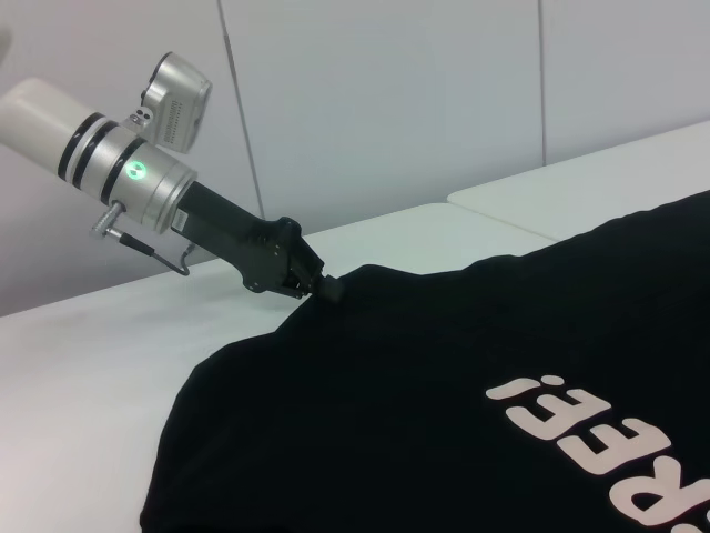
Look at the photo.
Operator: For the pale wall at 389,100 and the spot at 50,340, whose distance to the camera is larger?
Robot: the pale wall at 389,100
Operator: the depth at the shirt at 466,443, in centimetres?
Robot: 36.9 centimetres
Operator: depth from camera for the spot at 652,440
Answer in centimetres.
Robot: 35.0 centimetres
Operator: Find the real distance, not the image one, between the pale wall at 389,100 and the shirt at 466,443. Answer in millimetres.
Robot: 552 millimetres
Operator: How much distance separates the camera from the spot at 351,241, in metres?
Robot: 0.731 metres
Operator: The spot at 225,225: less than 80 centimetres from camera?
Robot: yes
